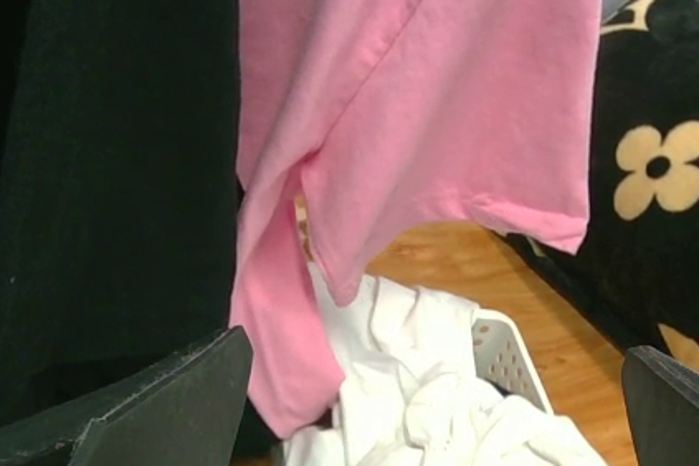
To line up with the pink t-shirt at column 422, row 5, the gripper must shift left.
Only counting the approach direction, the pink t-shirt is forward of the fingertip plane by seven inches.
